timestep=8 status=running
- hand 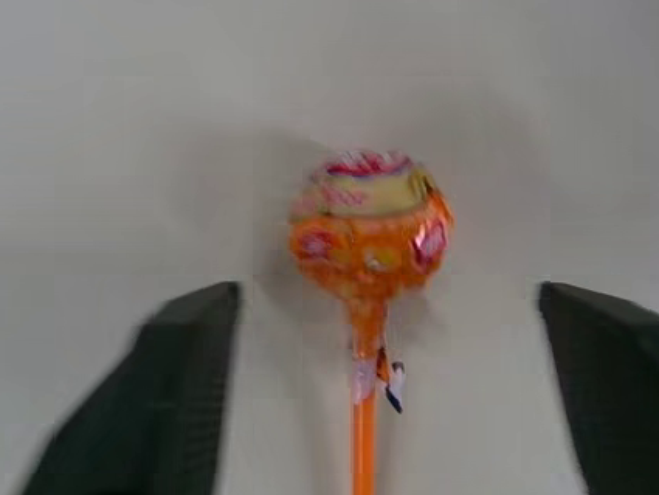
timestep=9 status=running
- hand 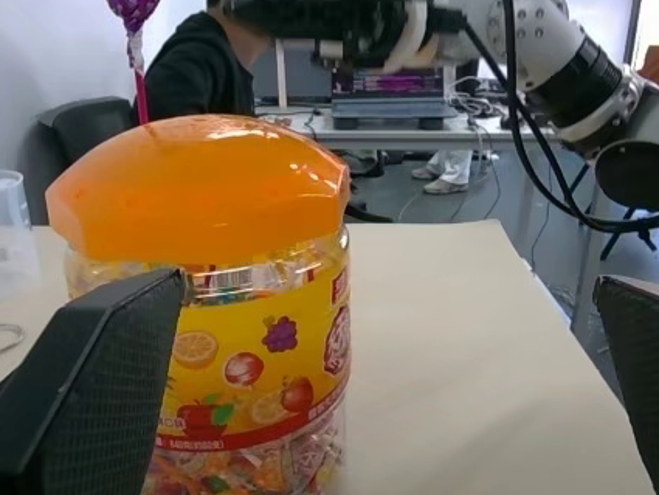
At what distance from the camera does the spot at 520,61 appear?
The picture puts the spot at 520,61 at a depth of 39.0cm.

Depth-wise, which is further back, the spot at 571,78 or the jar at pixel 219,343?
For the spot at 571,78 versus the jar at pixel 219,343, the deeper object is the spot at 571,78.

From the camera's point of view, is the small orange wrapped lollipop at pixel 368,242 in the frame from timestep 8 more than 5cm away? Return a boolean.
True

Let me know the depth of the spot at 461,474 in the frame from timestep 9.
Along the camera's viewing axis, the spot at 461,474 in the frame from timestep 9 is 35.2cm out.

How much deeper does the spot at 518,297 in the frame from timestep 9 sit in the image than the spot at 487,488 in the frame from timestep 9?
How much farther the spot at 518,297 in the frame from timestep 9 is than the spot at 487,488 in the frame from timestep 9 from the camera: 21.7cm.

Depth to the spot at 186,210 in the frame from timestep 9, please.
The spot at 186,210 in the frame from timestep 9 lies at roughly 25.3cm from the camera.

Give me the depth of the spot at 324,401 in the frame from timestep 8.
From the lens, the spot at 324,401 in the frame from timestep 8 is about 11.1cm away.

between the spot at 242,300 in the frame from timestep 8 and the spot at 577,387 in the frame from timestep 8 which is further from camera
Looking at the spot at 242,300 in the frame from timestep 8 and the spot at 577,387 in the frame from timestep 8, the one further back is the spot at 242,300 in the frame from timestep 8.

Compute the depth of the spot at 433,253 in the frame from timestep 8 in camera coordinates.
Looking through the camera, the spot at 433,253 in the frame from timestep 8 is about 9.8cm away.

